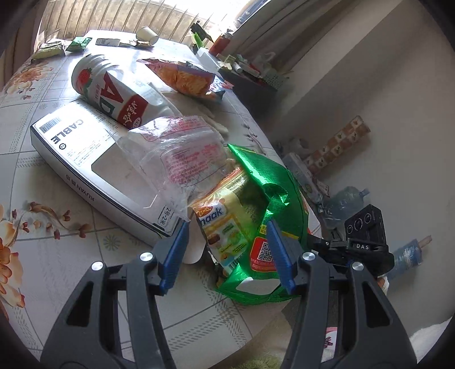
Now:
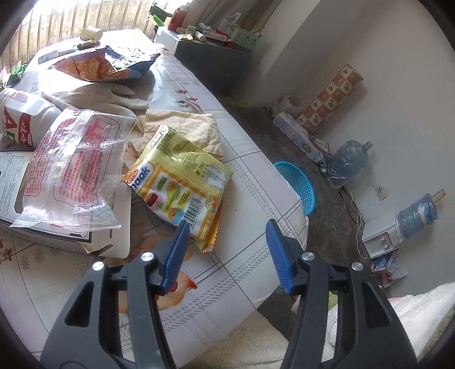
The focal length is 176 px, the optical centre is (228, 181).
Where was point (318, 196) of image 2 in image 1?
hidden
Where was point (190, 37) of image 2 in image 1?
[230, 67]
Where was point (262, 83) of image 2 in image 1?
[279, 122]
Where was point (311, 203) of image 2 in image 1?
hidden
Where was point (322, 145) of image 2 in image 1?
[322, 187]
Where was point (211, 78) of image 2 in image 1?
hidden
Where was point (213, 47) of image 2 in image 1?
[246, 80]
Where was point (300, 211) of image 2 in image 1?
[319, 231]
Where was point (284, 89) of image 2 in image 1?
[297, 131]
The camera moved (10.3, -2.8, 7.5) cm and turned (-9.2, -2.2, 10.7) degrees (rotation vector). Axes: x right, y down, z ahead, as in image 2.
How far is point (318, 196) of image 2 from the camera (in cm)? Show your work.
In image 1: hidden, so can't triangulate
Estimated depth ≈ 110.4 cm
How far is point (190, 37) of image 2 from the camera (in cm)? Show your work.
In image 1: (230, 67)
Lens distortion: too large to triangulate
Estimated depth ≈ 65.9 cm
